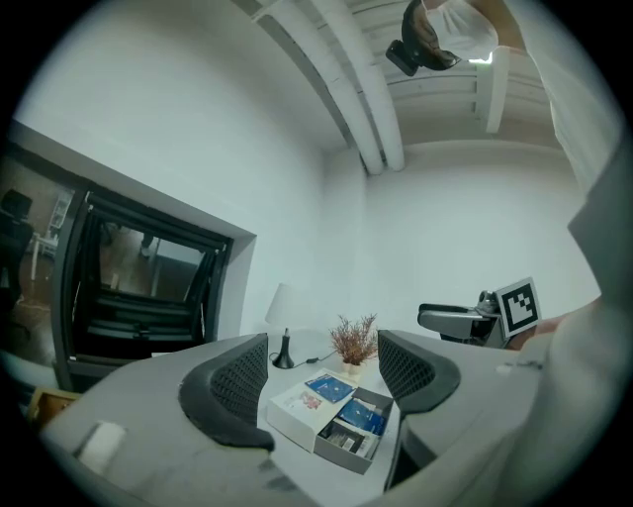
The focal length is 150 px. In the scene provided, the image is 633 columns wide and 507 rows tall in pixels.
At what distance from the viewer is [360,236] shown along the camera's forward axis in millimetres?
1152

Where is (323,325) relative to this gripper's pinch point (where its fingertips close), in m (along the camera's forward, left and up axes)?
(0.957, -0.034, -0.486)

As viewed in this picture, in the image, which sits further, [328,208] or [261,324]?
[328,208]

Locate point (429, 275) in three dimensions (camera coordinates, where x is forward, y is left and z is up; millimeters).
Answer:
(953, -824, -161)

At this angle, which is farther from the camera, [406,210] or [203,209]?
[406,210]

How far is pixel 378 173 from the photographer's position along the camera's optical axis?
1353mm

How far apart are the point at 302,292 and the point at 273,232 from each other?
1.519ft

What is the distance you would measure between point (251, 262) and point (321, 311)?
65.0cm

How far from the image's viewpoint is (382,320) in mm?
1051

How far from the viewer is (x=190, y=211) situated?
550 mm

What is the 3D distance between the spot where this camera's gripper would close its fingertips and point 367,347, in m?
0.513

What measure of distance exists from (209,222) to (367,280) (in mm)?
1164

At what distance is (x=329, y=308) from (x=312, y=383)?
73.3 cm

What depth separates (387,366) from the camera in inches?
3.53

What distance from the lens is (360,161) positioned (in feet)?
4.231

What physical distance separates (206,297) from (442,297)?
1619 mm

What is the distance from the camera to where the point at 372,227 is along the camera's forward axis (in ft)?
4.166

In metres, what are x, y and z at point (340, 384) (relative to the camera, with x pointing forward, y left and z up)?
(0.364, -0.067, -0.395)

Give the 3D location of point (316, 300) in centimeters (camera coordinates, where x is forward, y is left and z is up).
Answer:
(115.2, 1.9, -36.9)

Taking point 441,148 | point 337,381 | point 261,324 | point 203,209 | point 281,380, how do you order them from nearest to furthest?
point 337,381 → point 281,380 → point 203,209 → point 261,324 → point 441,148

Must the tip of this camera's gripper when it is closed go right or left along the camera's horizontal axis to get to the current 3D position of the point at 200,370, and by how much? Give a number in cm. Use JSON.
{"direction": "left", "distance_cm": 6.3}

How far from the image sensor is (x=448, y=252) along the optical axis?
912 millimetres

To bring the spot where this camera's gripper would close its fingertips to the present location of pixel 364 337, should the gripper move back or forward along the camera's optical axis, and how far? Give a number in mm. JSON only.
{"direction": "forward", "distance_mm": 405}

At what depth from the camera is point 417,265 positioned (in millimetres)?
1014

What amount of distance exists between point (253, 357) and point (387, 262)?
1213mm

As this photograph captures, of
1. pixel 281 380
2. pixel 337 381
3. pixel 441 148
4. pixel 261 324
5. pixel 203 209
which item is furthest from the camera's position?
pixel 441 148

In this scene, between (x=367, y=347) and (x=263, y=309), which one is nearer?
(x=367, y=347)
